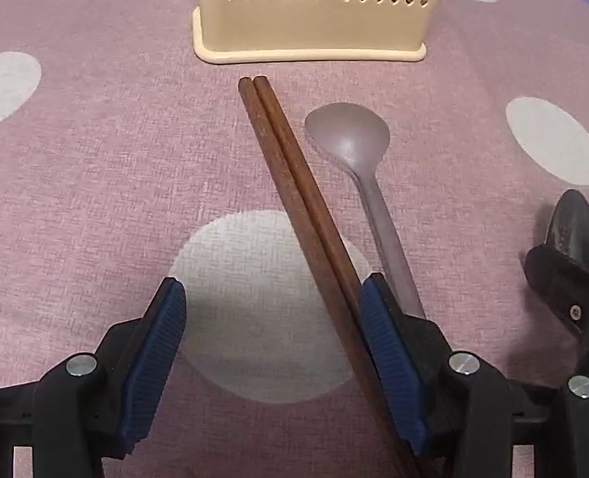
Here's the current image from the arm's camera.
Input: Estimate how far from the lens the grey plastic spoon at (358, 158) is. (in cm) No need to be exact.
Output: 17 cm
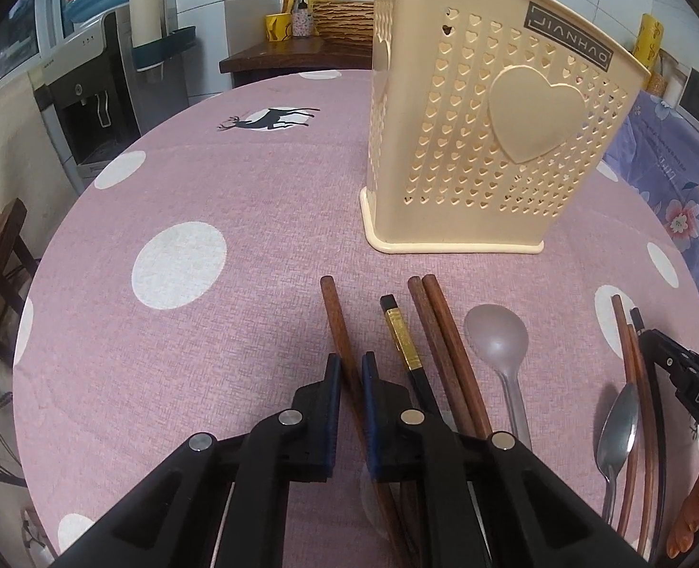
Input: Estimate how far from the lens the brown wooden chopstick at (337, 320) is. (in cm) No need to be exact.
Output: 14 cm
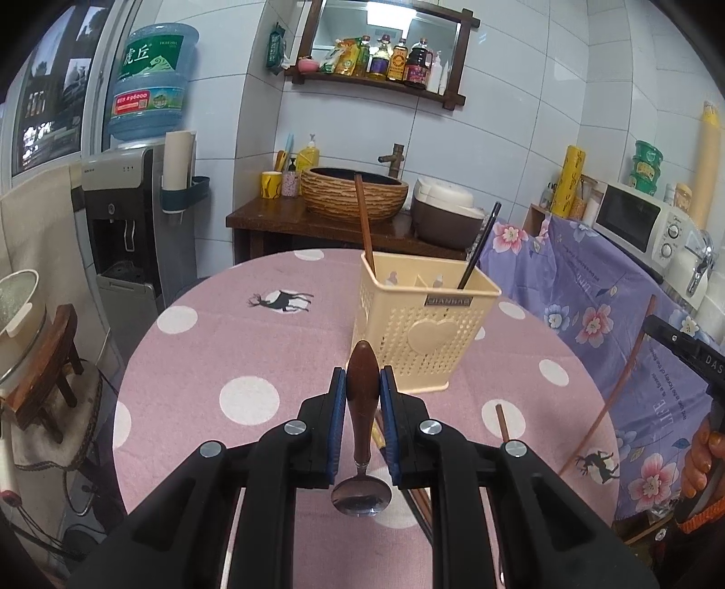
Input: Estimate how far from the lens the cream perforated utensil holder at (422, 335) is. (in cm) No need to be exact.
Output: 28 cm
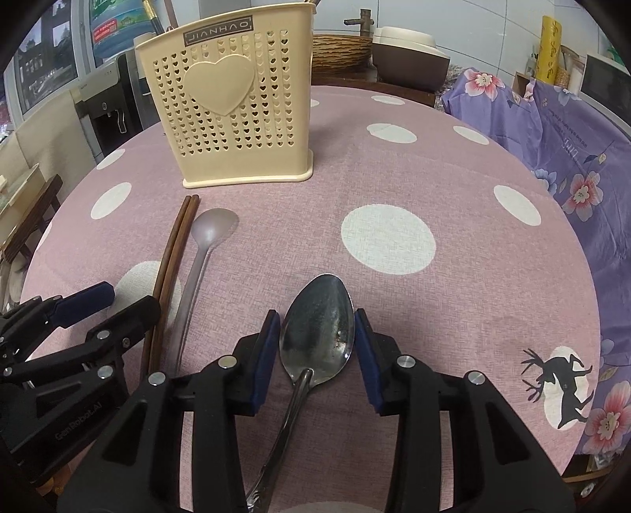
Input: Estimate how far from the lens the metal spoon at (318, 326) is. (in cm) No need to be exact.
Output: 11 cm
